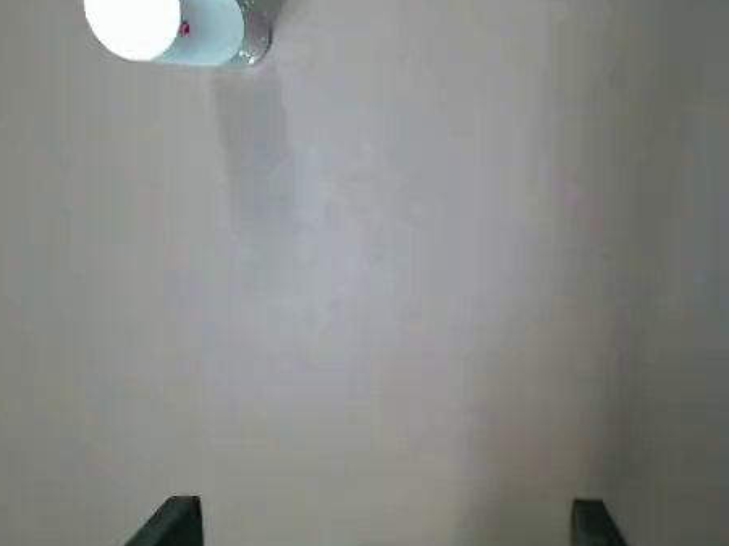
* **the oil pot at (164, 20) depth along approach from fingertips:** 236 mm
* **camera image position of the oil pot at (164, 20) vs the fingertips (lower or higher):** higher
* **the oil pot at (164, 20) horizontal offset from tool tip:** 150 mm to the left
